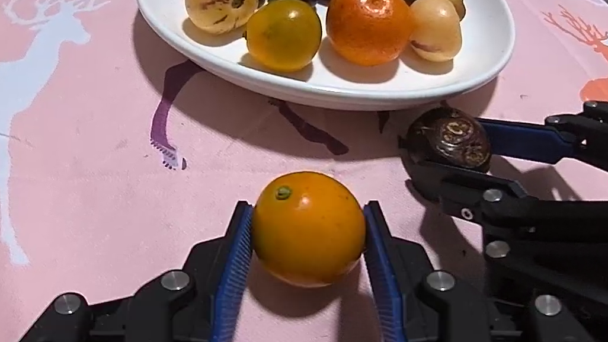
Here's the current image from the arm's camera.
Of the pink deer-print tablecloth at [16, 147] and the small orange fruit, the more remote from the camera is the pink deer-print tablecloth.
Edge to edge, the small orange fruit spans 1.4 in.
